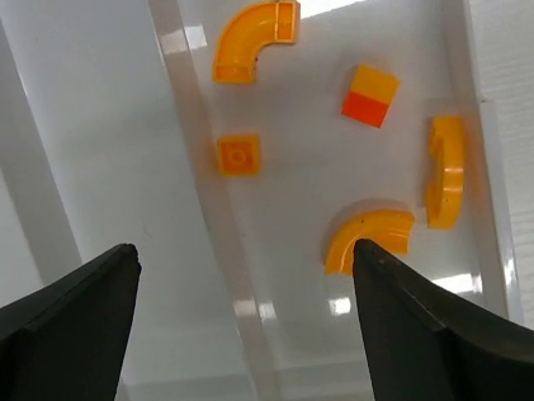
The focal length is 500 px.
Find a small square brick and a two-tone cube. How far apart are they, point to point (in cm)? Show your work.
Small square brick: pixel (237, 154), depth: about 20.6 cm
Two-tone cube: pixel (371, 93), depth: about 18.4 cm
Gap across the image: about 5.4 cm
Depth gap = 20.6 - 18.4 = 2.2 cm
Total distance = sqrt(gap across the image^2 + depth gap^2) = sqrt(5.4^2 + 2.2^2) = 5.8 cm
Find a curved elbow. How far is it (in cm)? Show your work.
Location: (254, 37)
Edge pixels: (214, 77), (295, 0)
Span in the image = sqrt((295 - 214)^2 + (77 - 0)^2) = 112 px
Physical span: about 4.3 cm
Depth = focal length * physical span / span in the image = 500 * 4.3 / 112 = 19.2 cm
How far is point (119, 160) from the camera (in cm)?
22.5
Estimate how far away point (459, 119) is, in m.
0.185
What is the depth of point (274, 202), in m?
0.217
